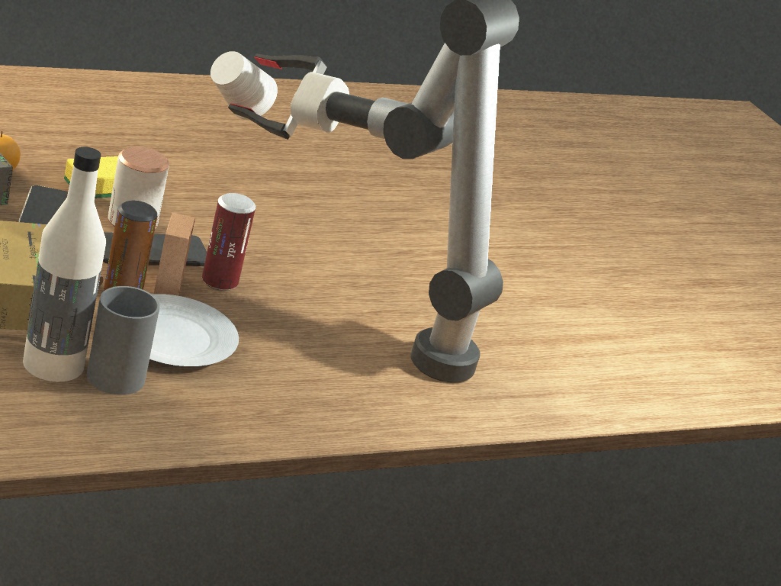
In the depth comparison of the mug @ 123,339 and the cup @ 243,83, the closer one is the mug.
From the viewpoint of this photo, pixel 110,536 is ten feet away.
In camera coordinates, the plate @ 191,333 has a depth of seven feet.
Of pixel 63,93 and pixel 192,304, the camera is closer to pixel 192,304.
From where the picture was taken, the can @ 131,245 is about seven feet away.
